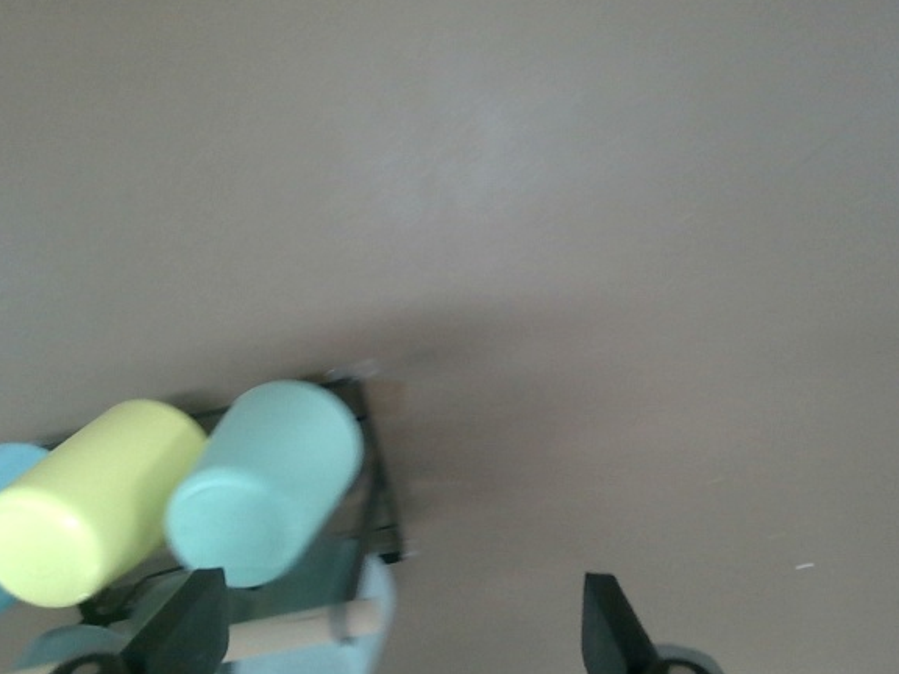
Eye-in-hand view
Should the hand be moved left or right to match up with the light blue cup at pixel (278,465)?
Left
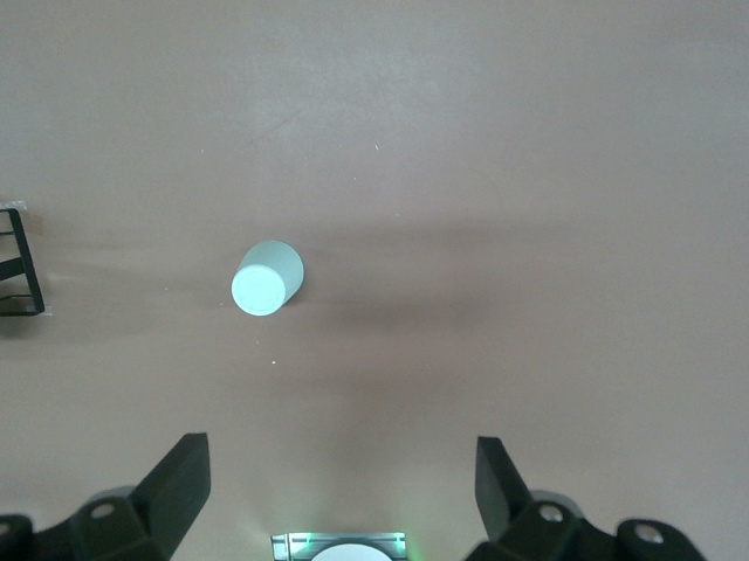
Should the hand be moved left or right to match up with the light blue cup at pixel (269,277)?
Left
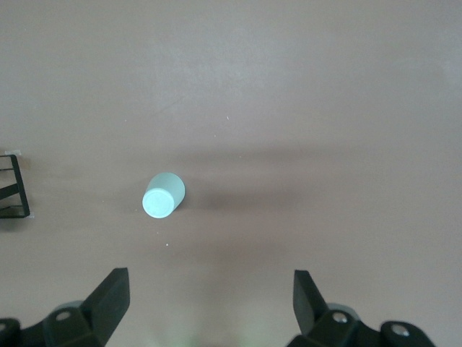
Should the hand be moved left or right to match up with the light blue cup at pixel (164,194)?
Left
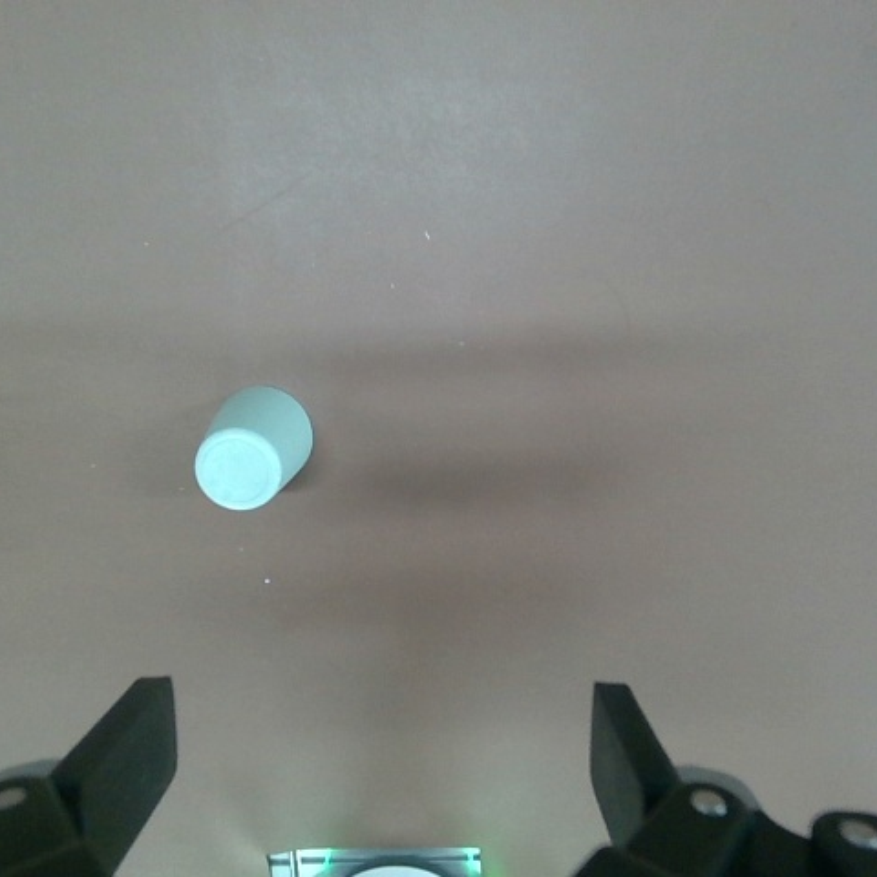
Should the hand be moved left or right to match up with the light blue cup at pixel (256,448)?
Left
